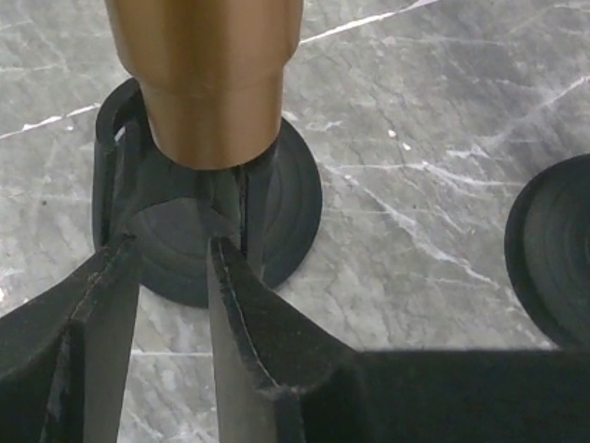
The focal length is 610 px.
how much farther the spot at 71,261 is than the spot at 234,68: 8 inches.
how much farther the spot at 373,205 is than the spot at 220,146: 9 inches.
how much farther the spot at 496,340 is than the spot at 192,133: 9 inches.
